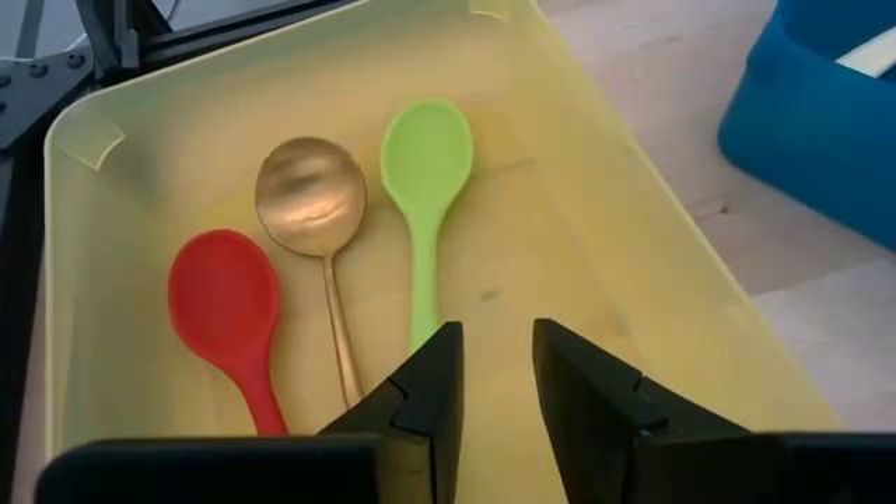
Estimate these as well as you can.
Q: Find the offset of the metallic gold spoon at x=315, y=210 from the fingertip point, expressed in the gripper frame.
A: Head 6.9 centimeters to the left, 0.8 centimeters up and 9.3 centimeters forward.
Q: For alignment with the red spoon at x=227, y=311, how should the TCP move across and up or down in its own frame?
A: The in-plane displacement from the gripper axis to the red spoon at x=227, y=311 amounts to 9.7 centimeters to the left and 2.4 centimeters down.
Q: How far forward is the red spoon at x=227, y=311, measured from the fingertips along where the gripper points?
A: It's 6.1 centimeters.
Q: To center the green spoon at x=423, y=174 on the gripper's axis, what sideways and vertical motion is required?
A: Jog 2.2 centimeters to the left and 2.3 centimeters up.
